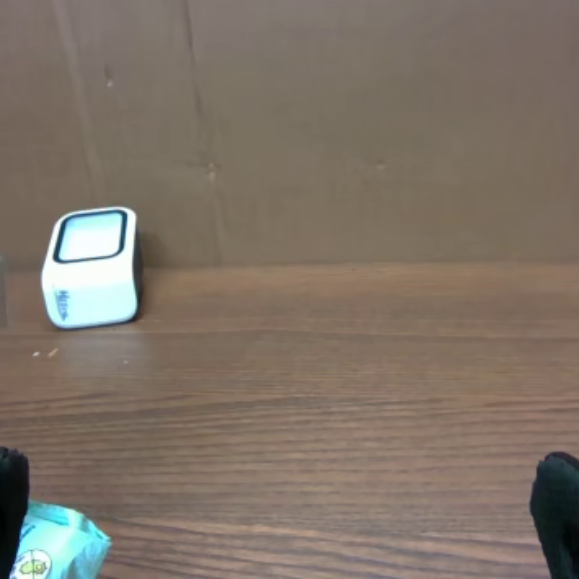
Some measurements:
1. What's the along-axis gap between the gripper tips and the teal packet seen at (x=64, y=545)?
5.3 centimeters
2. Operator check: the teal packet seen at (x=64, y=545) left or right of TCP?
Left
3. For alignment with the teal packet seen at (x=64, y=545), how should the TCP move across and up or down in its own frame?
7.4 centimeters left, 8.4 centimeters down
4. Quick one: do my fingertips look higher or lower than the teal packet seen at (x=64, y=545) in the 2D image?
Higher
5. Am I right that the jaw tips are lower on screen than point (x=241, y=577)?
No
